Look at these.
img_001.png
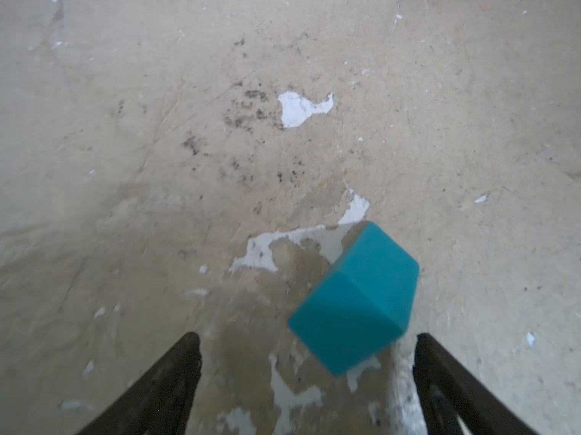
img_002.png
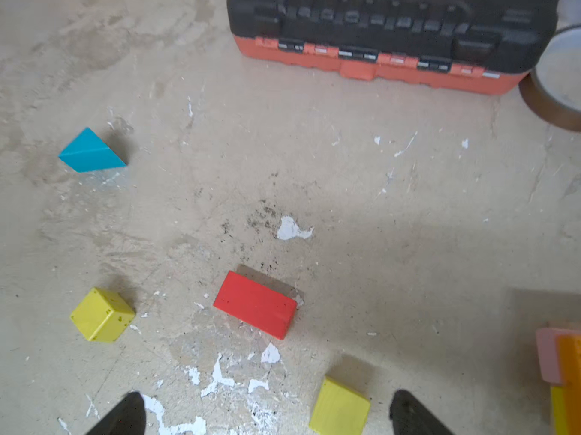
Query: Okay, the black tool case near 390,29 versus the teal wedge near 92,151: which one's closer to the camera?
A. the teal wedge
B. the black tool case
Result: B
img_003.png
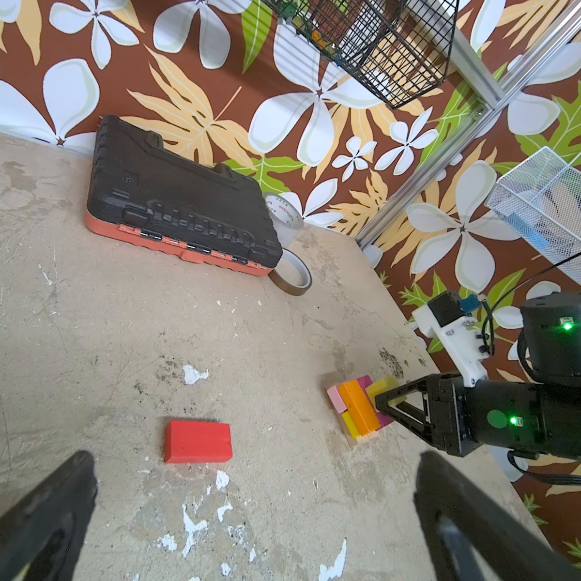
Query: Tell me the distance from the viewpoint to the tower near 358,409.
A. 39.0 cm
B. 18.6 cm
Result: A
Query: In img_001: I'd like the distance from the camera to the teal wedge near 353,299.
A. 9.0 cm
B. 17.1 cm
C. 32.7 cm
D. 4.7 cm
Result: A
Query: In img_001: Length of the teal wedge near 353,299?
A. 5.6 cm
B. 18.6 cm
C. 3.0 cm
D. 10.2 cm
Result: A
